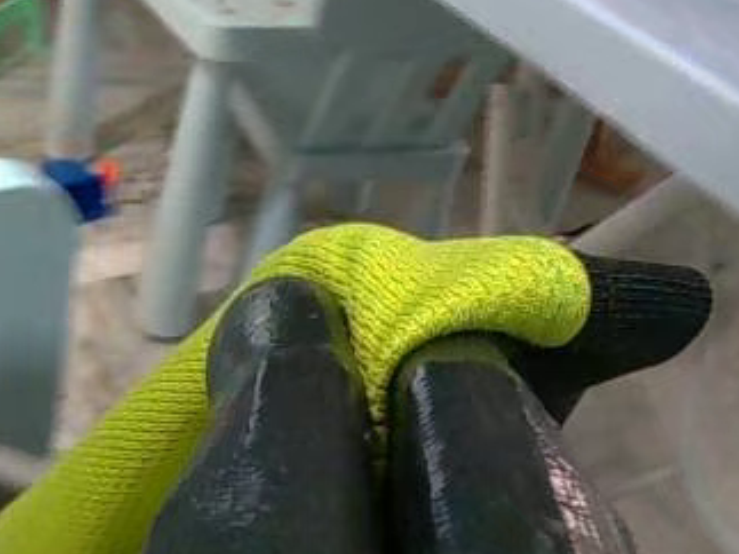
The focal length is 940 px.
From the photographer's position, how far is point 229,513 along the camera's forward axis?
6.0cm

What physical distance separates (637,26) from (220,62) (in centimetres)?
60.2

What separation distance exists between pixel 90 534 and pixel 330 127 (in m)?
1.037

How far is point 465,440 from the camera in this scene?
0.067 m

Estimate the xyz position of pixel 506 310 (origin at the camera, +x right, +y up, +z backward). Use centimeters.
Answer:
(1.2, -0.3, -8.4)

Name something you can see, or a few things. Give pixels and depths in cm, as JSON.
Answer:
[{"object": "green cloth", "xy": [438, 285], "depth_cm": 8.3}]

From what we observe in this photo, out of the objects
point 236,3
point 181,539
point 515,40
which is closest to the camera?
point 181,539

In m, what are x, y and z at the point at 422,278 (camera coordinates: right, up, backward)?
(0.005, 0.000, -0.084)

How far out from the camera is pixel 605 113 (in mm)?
508

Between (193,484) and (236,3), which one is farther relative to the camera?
(236,3)

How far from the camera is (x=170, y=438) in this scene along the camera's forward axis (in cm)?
10.7

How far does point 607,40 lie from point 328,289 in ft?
1.472

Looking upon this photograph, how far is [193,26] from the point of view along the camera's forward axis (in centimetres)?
99.7

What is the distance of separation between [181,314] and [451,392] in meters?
1.141

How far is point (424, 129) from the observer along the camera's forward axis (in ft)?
3.886

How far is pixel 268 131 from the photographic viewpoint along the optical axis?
111.2 centimetres

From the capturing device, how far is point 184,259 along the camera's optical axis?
44.86 inches
